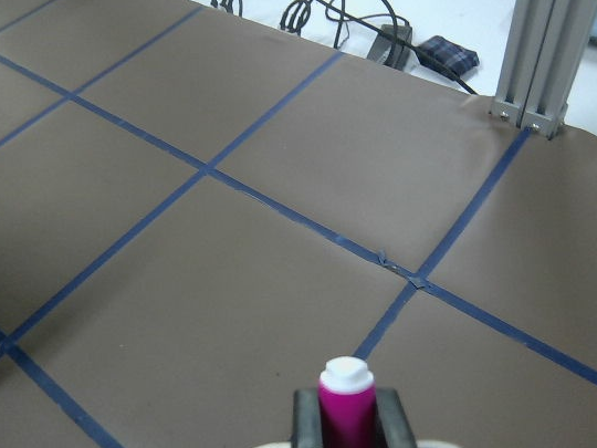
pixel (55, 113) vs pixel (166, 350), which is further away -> pixel (55, 113)
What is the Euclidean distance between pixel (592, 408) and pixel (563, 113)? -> about 279 mm
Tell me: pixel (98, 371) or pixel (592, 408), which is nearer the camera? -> pixel (592, 408)
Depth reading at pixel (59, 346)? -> about 418 mm
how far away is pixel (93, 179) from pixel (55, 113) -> about 141 mm
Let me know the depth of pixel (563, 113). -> about 487 mm
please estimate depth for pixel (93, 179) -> about 540 mm
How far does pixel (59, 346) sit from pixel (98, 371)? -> about 45 mm
